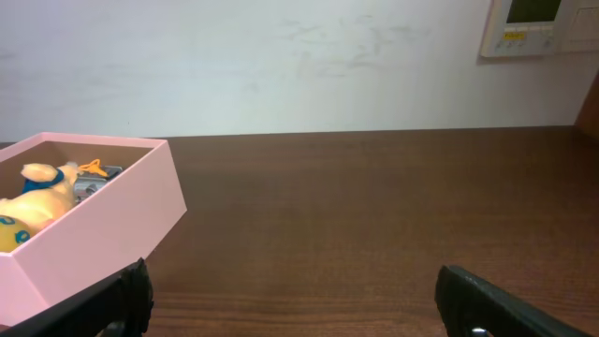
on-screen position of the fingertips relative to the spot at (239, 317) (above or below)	Above.
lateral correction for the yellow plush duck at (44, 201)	Left.
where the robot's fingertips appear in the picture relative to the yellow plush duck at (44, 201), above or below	Below.
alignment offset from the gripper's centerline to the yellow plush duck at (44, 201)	Left by 11.0 inches / down by 4.0 inches.
